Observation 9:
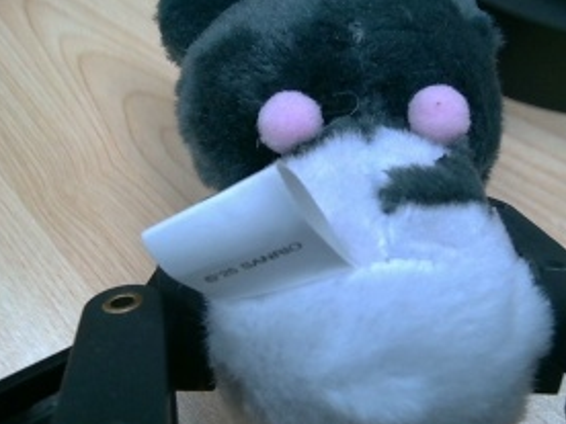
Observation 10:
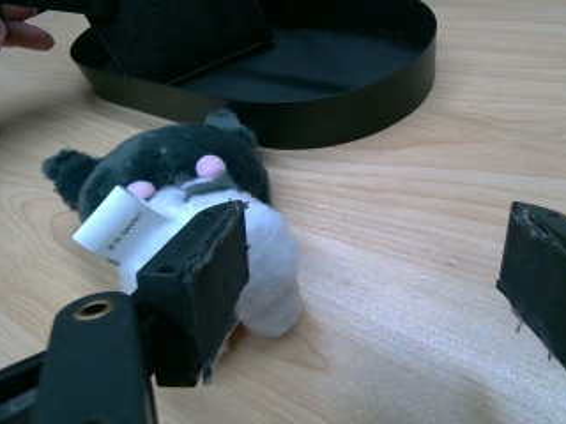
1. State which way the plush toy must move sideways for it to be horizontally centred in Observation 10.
Right
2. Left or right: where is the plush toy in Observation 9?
Right
